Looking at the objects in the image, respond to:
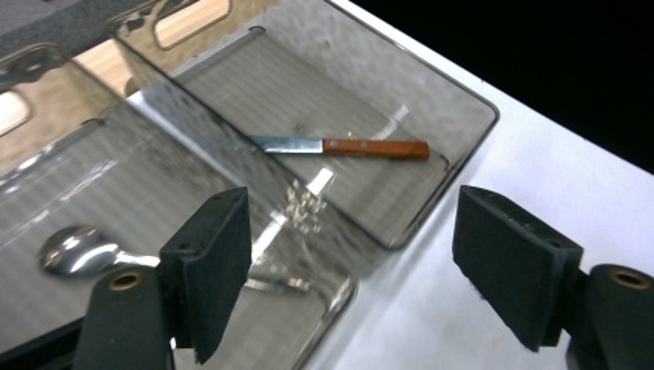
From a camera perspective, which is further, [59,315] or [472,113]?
[472,113]

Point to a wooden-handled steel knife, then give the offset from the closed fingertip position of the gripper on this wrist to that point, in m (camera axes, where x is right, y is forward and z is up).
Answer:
(340, 147), offset (0.002, 0.189, 0.042)

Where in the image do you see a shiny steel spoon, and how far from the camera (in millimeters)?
(76, 253), 226 millimeters

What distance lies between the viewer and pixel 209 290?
2.82 inches

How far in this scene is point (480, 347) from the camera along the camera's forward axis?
244 mm

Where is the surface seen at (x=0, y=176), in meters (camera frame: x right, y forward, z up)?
(-0.245, 0.250, 0.007)

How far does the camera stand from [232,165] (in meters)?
0.26

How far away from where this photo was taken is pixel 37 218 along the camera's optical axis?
0.24m

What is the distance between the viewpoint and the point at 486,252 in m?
0.09

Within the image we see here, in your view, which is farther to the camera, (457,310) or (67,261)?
(457,310)

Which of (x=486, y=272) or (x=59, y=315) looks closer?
(x=486, y=272)

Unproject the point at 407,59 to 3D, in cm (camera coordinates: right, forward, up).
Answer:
(6.7, 27.8, 10.5)

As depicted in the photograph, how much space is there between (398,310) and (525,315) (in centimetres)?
18.5

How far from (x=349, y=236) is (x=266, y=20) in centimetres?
27.0

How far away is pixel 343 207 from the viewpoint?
28.1 cm

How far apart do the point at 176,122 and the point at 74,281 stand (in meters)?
0.14

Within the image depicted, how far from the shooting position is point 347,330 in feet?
0.78

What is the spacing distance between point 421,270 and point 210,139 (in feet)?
0.64

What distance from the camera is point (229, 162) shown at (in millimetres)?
264
